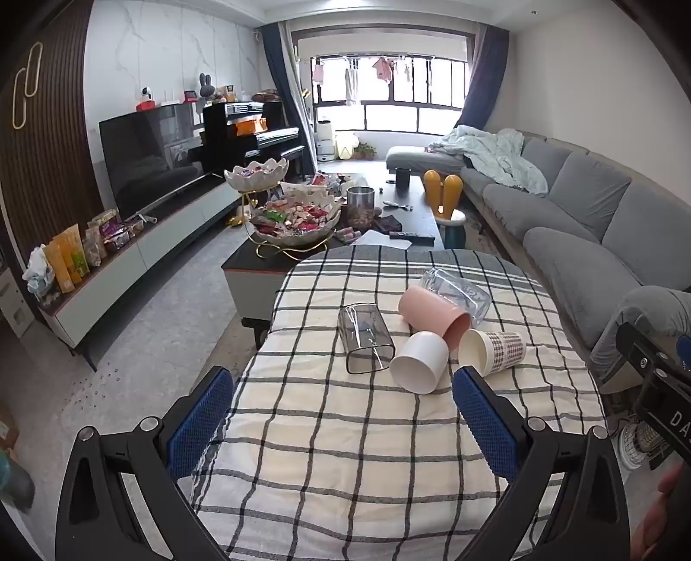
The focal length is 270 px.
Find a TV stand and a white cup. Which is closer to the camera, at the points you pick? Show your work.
TV stand: at (143, 250), depth ≈ 119.2 cm
White cup: at (419, 360), depth ≈ 30.0 cm
Compare the depths: 30.0 < 119.2
Answer: white cup
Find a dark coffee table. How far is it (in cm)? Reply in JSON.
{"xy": [415, 216], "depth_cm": 103.7}
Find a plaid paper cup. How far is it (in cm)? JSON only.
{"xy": [492, 348], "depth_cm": 30.6}
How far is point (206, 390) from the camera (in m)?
0.082
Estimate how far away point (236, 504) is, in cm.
20.8
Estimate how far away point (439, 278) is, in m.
0.433
